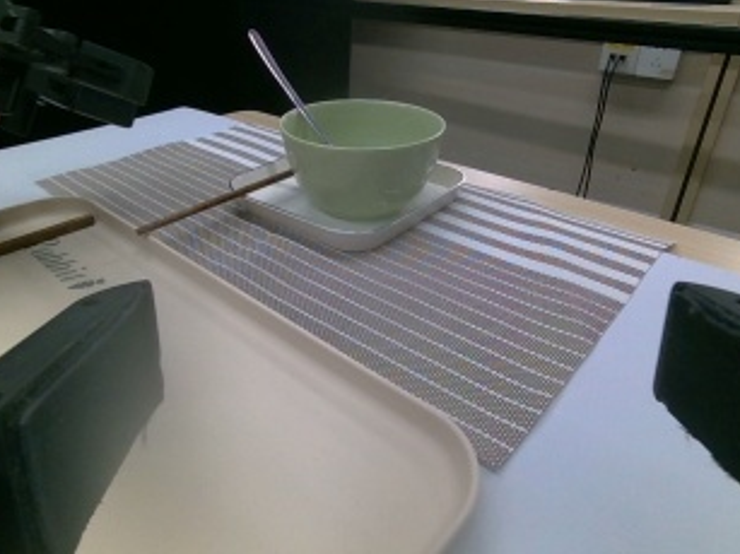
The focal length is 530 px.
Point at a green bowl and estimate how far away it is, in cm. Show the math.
Location: (362, 174)
Edges: (290, 160), (435, 160)
Apparent size = 435 - 290 = 145 px
Physical size ≈ 9.9 cm
Distance = focal length × physical size / apparent size = 530 × 9.9 / 145 = 36.2 cm
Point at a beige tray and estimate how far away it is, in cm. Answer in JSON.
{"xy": [295, 461], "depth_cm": 20.5}
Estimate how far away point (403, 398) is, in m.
0.223
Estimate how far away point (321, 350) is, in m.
0.252
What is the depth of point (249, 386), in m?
0.240
